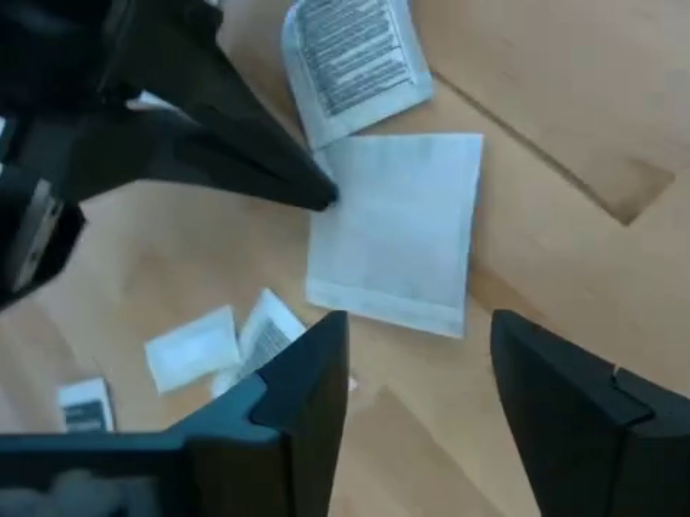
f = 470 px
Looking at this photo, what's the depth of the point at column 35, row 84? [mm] 131 mm
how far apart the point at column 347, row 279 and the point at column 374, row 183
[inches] 1.4 in
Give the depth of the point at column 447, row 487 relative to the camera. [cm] 14.9 cm
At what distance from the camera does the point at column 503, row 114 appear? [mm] 134 mm
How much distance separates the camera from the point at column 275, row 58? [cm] 17.9 cm
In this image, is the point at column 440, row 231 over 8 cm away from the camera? yes
